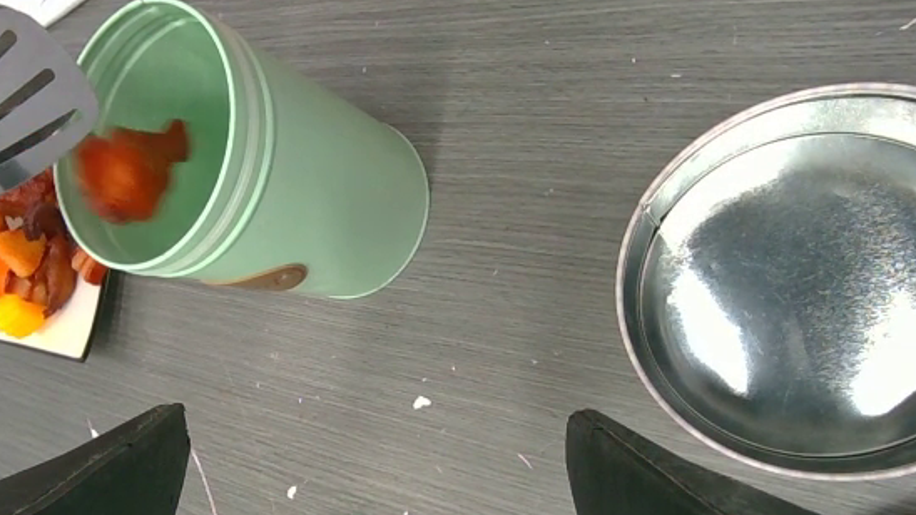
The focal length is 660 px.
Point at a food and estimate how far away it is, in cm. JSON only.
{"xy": [122, 169], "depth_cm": 24.5}
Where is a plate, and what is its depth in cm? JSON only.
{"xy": [67, 331], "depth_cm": 48.7}
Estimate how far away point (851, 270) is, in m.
0.263
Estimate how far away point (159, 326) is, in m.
0.467
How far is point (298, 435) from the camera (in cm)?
40.5
